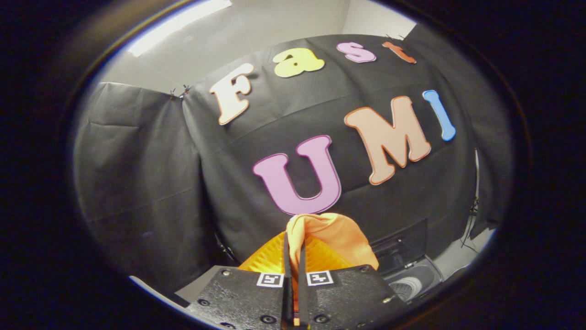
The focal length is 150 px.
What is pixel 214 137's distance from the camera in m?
0.610

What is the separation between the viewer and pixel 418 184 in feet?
1.491

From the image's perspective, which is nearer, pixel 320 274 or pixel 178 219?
pixel 320 274

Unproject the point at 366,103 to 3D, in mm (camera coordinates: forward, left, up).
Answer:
(459, -257, 286)

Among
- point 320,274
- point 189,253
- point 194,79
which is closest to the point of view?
point 320,274

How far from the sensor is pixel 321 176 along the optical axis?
51.6 centimetres

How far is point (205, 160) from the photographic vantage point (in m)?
0.629

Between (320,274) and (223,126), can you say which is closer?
(320,274)

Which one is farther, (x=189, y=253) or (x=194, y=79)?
(x=194, y=79)

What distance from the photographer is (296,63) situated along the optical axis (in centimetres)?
48.8

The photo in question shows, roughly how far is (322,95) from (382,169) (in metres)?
0.377

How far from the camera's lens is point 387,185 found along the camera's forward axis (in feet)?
1.569

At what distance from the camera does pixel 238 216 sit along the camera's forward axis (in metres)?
0.615

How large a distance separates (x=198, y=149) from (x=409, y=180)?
3.178ft

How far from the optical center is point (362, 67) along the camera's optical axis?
440mm

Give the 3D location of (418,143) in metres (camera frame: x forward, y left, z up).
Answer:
(0.436, -0.477, 0.123)

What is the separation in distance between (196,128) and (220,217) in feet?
1.777

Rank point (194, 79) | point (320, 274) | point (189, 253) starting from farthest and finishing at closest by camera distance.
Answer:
point (194, 79) > point (189, 253) > point (320, 274)

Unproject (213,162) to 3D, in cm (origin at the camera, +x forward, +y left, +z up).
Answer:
(62.1, 39.0, 4.8)

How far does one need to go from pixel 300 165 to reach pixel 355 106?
0.323 m

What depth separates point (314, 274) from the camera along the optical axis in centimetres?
6.8

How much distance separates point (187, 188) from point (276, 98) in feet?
1.967

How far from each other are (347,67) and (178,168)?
91.4 centimetres
